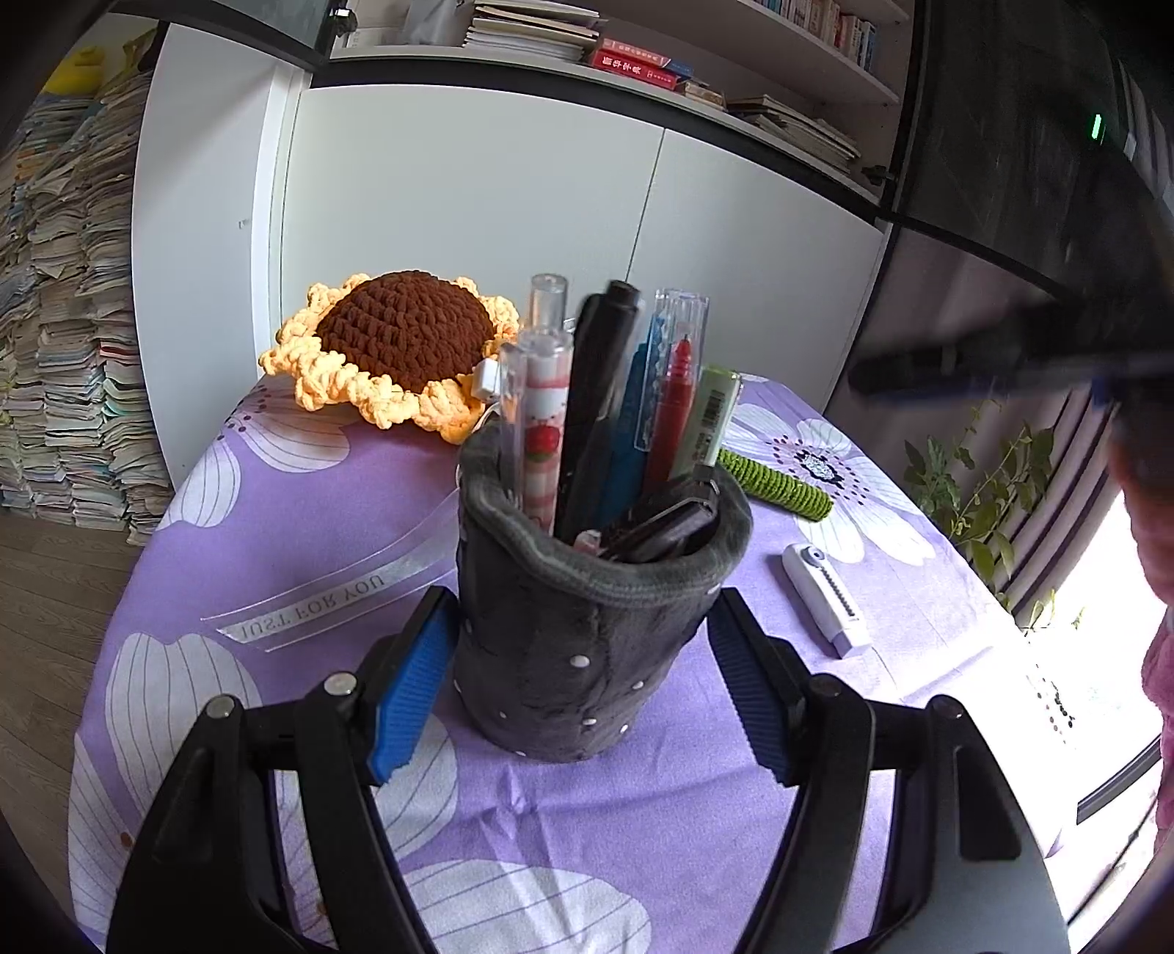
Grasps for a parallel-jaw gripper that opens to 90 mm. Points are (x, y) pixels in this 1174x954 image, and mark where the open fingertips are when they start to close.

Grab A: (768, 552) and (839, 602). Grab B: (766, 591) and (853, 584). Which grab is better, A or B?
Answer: B

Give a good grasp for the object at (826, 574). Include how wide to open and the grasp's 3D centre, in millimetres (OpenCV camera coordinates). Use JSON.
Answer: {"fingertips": [[770, 591], [853, 588]], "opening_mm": 66, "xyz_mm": [128, 63, 227]}

